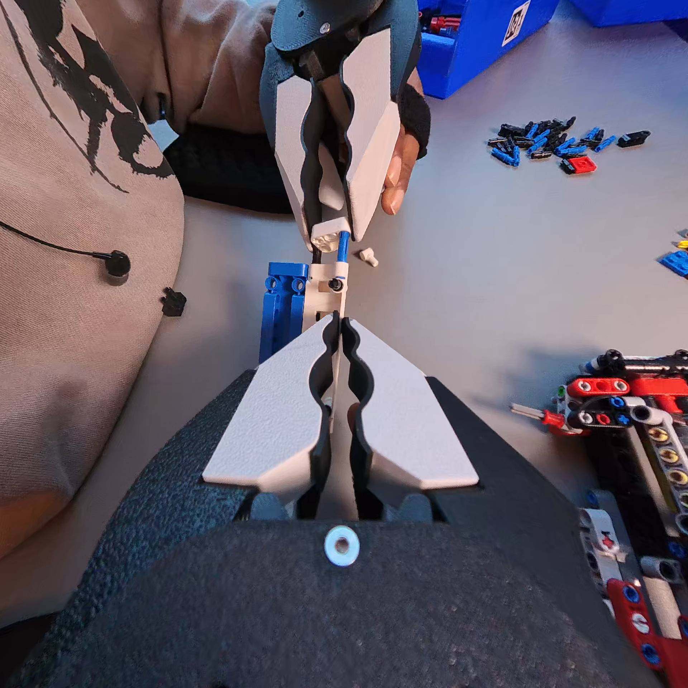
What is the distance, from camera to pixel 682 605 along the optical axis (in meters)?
0.109

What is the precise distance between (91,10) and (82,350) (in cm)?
25.9

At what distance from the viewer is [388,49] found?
0.461ft

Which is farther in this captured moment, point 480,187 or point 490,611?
point 480,187

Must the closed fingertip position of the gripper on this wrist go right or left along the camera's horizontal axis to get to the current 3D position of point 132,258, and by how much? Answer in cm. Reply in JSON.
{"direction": "left", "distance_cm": 14.8}

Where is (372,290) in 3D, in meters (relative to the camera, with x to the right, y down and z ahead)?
(0.021, -0.039, 0.210)

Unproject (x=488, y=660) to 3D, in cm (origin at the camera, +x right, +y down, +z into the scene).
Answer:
(1.9, 4.2, 3.8)

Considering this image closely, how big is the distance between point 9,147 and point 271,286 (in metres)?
0.151

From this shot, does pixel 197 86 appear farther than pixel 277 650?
Yes

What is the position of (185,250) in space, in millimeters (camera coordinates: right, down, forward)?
(-135, -80, 245)

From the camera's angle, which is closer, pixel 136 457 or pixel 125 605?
pixel 125 605

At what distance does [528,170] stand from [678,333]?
0.576 feet

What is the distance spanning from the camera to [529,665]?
0.038m

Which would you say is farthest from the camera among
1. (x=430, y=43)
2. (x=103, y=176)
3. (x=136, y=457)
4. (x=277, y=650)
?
(x=430, y=43)

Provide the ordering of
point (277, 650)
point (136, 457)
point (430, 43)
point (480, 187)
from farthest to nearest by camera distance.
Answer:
point (430, 43)
point (480, 187)
point (136, 457)
point (277, 650)

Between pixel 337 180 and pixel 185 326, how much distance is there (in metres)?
0.150

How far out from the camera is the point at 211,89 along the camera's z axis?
255 millimetres

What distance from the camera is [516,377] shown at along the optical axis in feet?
0.565

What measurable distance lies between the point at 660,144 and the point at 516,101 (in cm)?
14.1

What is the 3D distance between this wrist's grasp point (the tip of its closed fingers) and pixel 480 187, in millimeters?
200

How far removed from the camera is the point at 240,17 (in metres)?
0.234

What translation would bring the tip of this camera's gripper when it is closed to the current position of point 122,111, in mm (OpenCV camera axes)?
(-167, -161, 66)

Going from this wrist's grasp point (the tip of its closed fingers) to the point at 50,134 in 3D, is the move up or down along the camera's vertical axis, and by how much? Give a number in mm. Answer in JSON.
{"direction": "up", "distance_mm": 109}

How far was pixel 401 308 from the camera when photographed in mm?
201

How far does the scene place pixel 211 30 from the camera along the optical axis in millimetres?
240

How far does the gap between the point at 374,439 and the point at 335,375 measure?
68mm

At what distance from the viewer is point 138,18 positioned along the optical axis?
9.07 inches
